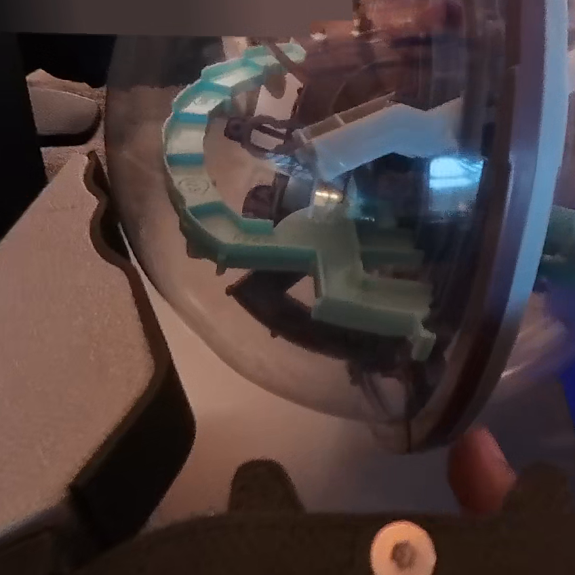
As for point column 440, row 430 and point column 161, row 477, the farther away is point column 440, row 430.
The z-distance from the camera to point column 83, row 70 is 406 mm.
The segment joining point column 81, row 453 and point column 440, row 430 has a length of 62 mm.
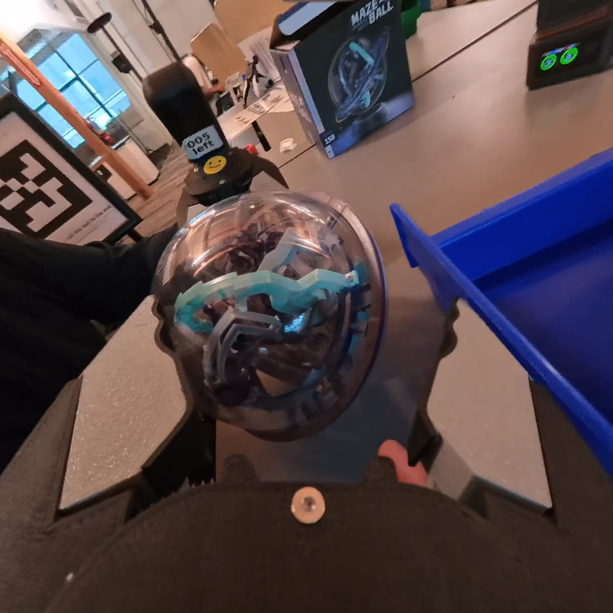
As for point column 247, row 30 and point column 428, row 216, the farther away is point column 247, row 30.
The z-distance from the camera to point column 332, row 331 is 134 mm.
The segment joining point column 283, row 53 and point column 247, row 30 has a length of 1151 mm.
